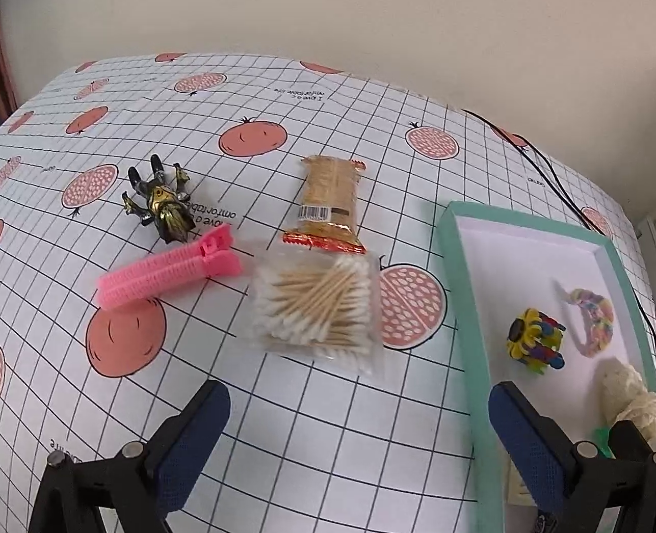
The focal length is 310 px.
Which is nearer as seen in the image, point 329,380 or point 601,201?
point 329,380

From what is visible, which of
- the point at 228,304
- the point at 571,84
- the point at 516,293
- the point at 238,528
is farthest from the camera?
the point at 571,84

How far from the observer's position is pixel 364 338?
0.585ft

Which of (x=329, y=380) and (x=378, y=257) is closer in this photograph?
(x=329, y=380)

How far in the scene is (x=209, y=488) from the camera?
0.447ft

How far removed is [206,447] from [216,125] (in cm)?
31.3

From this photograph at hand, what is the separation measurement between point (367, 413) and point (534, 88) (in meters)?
0.485

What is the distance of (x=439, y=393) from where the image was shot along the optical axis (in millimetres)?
180

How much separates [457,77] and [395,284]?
36.8 centimetres

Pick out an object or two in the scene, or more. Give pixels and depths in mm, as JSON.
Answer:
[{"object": "small dark figurine", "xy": [163, 200], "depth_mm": 206}, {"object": "shallow green-rimmed tray", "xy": [466, 301], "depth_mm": 194}, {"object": "pink hair clip", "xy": [171, 271], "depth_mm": 183}, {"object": "white checked cloth", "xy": [308, 454], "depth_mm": 155}, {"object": "biscuit packet", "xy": [329, 205], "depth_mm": 213}]

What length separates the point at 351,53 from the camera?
0.399m

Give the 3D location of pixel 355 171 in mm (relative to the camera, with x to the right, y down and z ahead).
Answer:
(21, -78, 249)

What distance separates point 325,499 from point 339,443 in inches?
1.40

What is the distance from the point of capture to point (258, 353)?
0.603ft

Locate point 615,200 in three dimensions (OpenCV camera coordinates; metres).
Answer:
(0.528, -0.142, 0.391)

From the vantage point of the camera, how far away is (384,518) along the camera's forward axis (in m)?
0.136

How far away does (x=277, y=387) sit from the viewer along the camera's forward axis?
0.570ft

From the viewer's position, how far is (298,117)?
1.045ft
